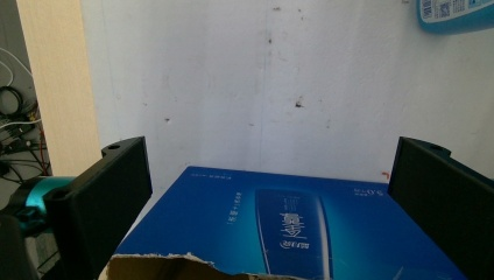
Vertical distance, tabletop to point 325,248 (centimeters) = 13.1
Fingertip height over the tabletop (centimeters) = 18.2
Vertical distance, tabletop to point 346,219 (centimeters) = 8.9
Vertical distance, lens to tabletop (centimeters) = 28.9
